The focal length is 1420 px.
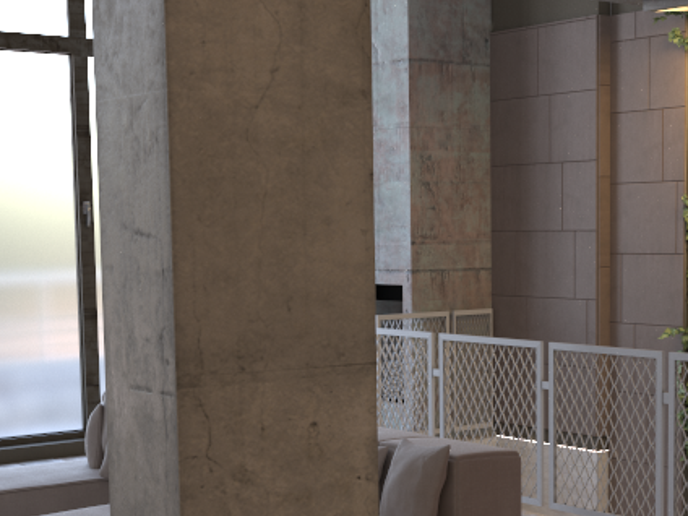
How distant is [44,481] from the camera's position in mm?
6899

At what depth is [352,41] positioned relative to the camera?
10.7ft

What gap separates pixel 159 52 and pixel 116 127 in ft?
0.83

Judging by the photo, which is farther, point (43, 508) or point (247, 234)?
point (43, 508)

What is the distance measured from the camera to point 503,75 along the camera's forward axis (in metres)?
11.0

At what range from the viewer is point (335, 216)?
128 inches

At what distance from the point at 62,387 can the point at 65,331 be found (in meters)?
0.41

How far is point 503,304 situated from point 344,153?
793cm

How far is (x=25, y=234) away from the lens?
34.7 feet

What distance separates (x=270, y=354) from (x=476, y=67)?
8.19m

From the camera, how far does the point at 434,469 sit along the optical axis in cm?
524

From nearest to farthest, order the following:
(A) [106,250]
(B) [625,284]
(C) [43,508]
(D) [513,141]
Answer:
(A) [106,250] → (C) [43,508] → (B) [625,284] → (D) [513,141]

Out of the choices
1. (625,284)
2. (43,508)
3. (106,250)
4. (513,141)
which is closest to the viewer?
(106,250)

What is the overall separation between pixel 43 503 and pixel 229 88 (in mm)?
4189

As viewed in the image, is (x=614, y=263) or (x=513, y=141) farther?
(x=513, y=141)

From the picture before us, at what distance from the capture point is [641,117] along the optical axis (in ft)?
32.9

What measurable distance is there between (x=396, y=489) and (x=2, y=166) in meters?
5.98

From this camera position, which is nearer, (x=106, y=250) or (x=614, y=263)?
(x=106, y=250)

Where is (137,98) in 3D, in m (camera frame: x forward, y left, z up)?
(3.11, 0.44, 0.34)

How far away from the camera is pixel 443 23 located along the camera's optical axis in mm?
10888

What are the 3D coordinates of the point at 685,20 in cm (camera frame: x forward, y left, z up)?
(968, -232, 161)

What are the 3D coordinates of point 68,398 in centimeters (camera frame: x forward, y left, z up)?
(1076, 205, -106)

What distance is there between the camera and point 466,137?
11023 millimetres
